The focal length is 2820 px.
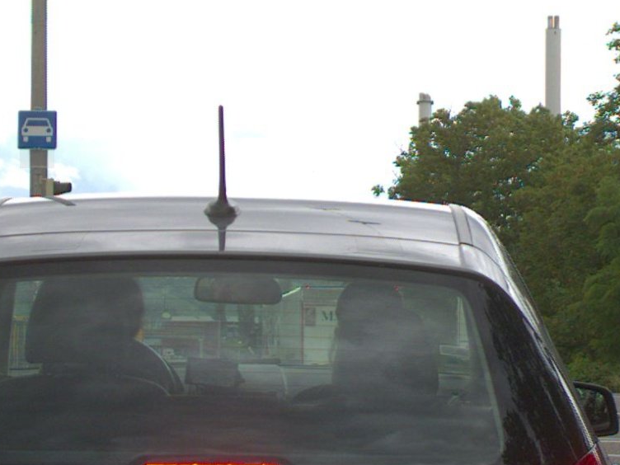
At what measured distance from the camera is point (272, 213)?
549 centimetres

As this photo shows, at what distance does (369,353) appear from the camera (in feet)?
19.4

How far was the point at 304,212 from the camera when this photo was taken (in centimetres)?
622

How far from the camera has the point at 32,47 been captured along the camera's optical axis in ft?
143

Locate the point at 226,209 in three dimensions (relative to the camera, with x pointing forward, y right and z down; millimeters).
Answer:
(5978, -177, -48)

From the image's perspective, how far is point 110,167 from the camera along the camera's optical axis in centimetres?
4363

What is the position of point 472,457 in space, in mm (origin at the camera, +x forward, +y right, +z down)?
(5081, 292, 402)

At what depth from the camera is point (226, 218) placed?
583 centimetres

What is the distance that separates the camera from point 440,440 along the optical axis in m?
5.51

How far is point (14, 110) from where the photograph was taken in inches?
1715

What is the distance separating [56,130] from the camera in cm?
4361

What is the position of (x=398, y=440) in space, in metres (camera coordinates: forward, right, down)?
(5.57, 0.17, 0.41)
